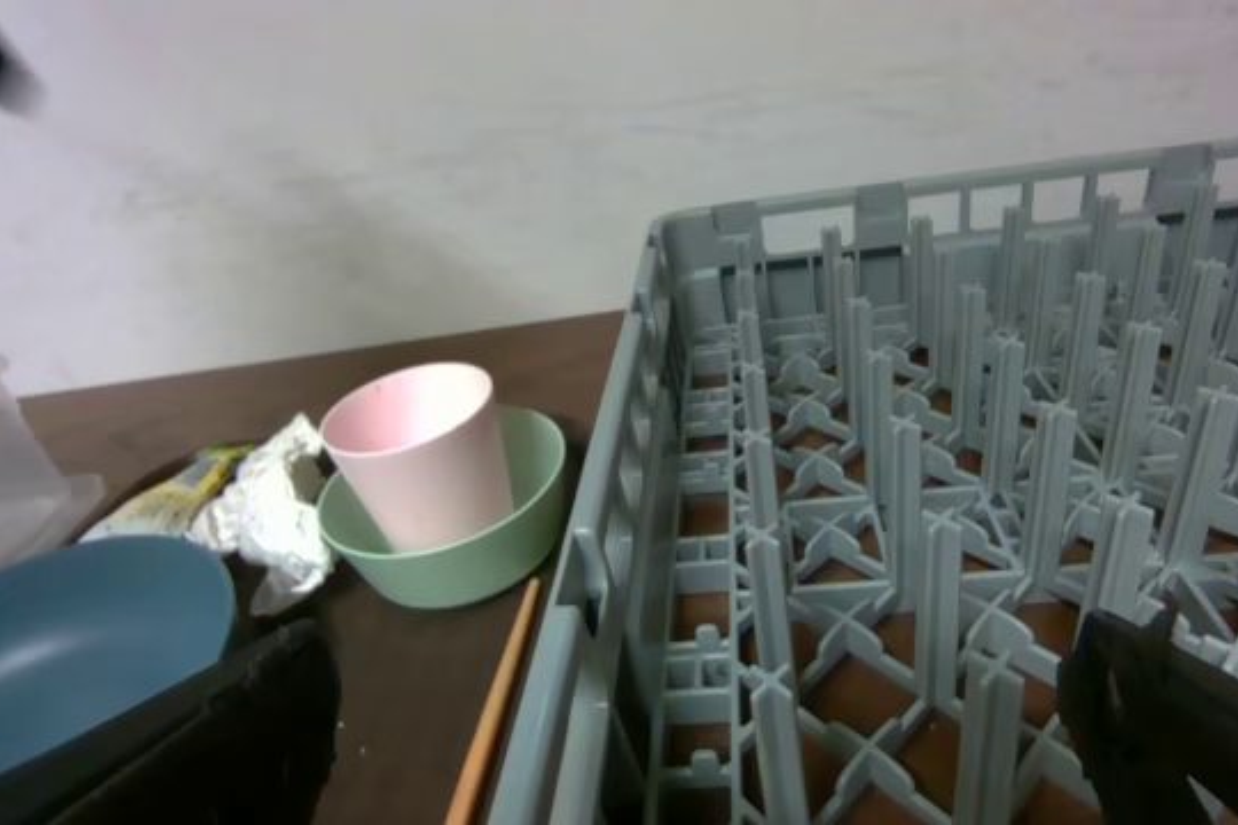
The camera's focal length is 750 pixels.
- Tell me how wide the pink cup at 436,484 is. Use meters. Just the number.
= 0.065
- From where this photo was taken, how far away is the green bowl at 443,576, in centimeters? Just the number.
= 31.6
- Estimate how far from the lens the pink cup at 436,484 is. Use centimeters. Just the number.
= 30.9
